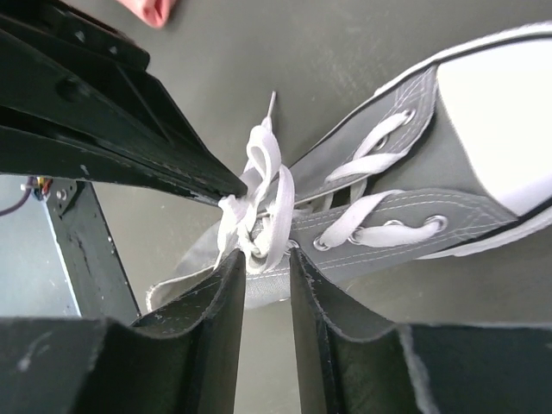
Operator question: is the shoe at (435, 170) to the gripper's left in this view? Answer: No.
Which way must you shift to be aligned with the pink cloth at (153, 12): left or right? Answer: Left.
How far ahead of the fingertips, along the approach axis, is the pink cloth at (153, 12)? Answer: About 237 mm.
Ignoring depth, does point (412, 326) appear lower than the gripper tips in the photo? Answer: Yes.
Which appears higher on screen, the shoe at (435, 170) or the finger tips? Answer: The shoe at (435, 170).
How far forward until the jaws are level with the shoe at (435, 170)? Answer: About 19 mm.
